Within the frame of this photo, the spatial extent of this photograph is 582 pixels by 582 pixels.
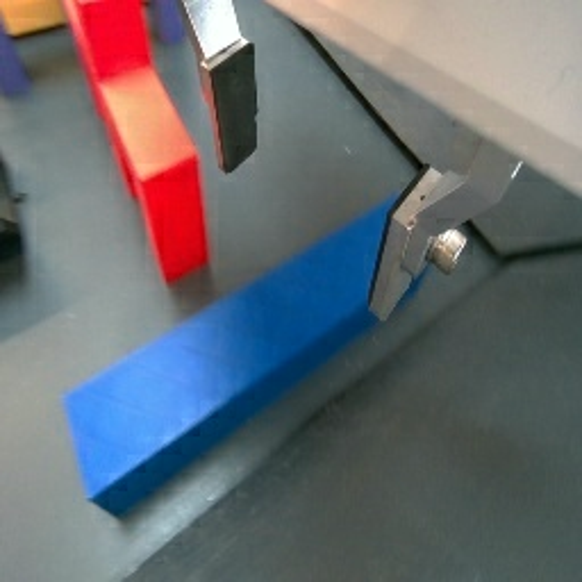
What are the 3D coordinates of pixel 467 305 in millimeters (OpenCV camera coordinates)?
(114, 7, 220)

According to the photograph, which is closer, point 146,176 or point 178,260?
point 146,176

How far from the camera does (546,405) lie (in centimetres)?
14.2

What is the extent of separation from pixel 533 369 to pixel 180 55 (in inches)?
12.83

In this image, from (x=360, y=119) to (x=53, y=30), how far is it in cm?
28.7

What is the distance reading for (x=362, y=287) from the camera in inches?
7.44

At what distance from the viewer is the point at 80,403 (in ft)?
0.494

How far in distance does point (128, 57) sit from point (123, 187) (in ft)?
0.255

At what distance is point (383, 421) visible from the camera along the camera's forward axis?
0.166 m

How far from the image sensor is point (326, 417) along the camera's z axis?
184mm

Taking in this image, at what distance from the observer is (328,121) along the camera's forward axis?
0.996 ft

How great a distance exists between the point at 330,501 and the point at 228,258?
13.4 cm

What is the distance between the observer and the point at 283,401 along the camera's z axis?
0.649ft

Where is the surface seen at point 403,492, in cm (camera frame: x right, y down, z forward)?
(4.5, 5.7, 13.4)

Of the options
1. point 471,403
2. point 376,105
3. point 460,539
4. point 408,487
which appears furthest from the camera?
point 376,105

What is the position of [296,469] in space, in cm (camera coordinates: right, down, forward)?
(0.6, 6.1, 16.2)

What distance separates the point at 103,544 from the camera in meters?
0.162

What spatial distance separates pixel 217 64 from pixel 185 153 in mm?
55

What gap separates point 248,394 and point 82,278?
0.127 meters

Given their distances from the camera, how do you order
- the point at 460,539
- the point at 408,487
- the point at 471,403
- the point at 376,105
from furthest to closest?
the point at 376,105 > the point at 471,403 > the point at 408,487 > the point at 460,539

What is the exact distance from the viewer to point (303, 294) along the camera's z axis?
0.603ft

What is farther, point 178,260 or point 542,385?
point 178,260

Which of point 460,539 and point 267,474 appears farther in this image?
point 267,474
